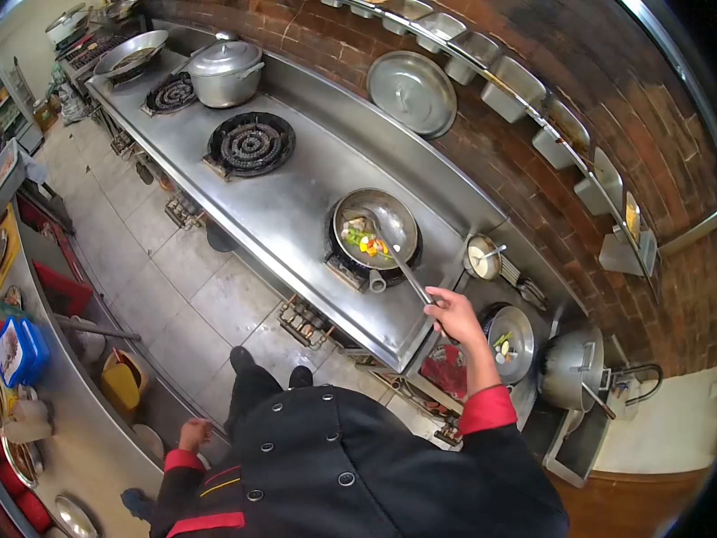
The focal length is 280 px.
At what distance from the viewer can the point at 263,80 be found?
1.065 metres

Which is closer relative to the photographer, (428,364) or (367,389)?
(428,364)

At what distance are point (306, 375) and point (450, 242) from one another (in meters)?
1.023

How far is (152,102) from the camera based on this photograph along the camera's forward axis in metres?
0.868

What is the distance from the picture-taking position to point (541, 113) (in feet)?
1.428

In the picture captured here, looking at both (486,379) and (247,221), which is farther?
(247,221)

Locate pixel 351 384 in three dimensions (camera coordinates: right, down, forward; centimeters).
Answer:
(-3.5, 67.5, 152.1)

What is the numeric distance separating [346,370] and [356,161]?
1.123 metres

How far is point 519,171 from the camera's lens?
77.7 centimetres

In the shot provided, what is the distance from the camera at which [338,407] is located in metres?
0.379

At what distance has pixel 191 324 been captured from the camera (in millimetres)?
1305

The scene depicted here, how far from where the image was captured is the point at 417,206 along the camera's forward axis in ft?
3.485

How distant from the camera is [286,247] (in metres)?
0.837

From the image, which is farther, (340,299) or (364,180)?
(364,180)

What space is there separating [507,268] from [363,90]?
0.876 m

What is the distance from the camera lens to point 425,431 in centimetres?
146.0

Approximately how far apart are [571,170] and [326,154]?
3.038 ft

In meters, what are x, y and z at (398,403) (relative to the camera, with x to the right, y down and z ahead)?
(0.244, 0.788, 1.485)

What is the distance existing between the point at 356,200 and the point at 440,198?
37.0 cm

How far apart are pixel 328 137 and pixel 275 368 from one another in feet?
3.896

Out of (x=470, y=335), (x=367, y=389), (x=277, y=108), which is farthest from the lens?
(x=367, y=389)

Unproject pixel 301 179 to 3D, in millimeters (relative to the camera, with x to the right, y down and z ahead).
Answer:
(-194, -311, 907)

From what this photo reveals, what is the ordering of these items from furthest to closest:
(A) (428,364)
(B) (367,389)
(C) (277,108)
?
(B) (367,389) → (C) (277,108) → (A) (428,364)
